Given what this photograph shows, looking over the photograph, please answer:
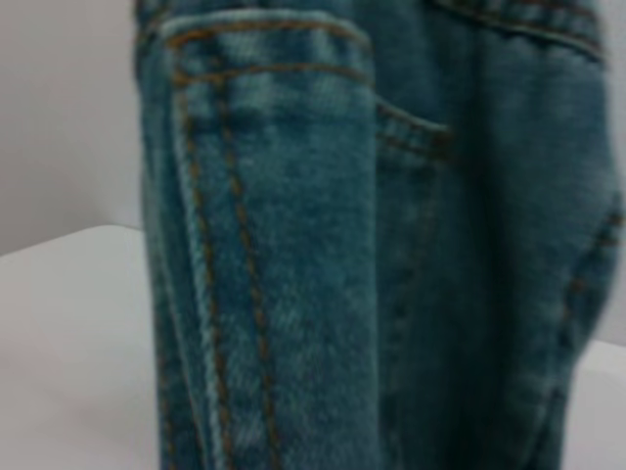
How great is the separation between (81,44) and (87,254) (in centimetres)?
21.1

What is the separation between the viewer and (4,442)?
0.328 meters

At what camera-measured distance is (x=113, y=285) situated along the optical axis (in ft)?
1.758

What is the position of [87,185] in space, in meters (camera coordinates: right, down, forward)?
(-0.261, -0.058, 0.673)

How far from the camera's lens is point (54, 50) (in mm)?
611

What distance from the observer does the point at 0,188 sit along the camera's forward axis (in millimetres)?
716

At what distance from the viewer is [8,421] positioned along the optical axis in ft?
1.135

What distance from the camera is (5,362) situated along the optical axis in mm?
413

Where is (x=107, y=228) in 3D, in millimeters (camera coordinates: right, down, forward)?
(-250, -10, 701)

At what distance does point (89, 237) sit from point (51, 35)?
215 millimetres

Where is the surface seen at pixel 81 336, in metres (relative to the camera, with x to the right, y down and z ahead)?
(-0.178, 0.074, 0.447)

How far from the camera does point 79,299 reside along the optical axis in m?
0.512

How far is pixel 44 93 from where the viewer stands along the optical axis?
0.639 m

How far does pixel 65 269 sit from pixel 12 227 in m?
0.205

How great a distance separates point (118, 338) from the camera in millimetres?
439

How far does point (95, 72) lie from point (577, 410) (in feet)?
1.741
